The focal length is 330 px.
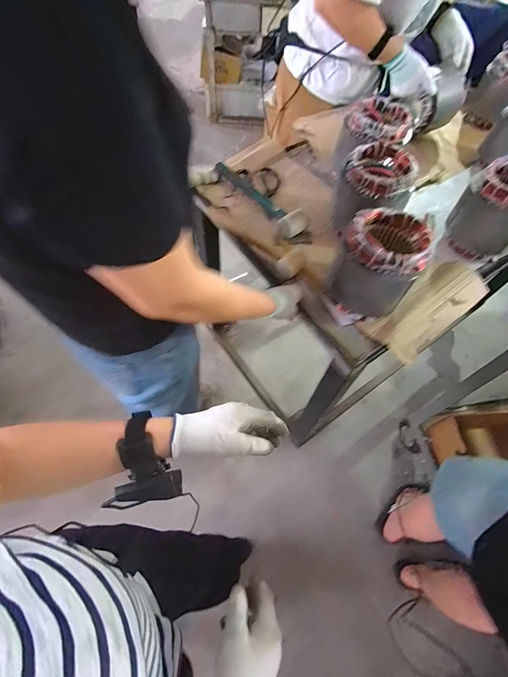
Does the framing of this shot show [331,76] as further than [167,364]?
Yes

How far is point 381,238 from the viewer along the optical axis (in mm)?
616

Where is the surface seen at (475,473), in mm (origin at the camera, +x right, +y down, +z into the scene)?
(408, 248, 609)

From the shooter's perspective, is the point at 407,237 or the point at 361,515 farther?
the point at 361,515

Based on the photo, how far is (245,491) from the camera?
130.0 centimetres

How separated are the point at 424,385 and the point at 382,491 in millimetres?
585

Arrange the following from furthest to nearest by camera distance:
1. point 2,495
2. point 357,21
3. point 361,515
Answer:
point 361,515, point 357,21, point 2,495

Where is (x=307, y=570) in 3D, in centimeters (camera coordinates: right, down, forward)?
(19.6, 85.8, 122.0)

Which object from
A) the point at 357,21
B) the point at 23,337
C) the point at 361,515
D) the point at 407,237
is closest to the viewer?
the point at 407,237

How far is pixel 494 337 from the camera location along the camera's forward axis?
174.5 cm

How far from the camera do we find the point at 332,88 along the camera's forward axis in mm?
1094

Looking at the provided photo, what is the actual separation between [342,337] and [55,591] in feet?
1.756

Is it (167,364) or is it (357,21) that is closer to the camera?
(167,364)

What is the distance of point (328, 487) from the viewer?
4.619ft

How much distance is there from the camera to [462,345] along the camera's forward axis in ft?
5.978

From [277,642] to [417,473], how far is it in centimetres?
119.1

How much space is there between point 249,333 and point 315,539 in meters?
0.930

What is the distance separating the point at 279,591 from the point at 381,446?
682 millimetres

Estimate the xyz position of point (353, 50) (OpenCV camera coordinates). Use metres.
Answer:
(0.296, -0.861, 0.985)

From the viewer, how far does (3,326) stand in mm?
1574

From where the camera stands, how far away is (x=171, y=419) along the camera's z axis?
1.234ft

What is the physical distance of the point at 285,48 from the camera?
108.2cm

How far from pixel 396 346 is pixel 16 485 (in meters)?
0.604
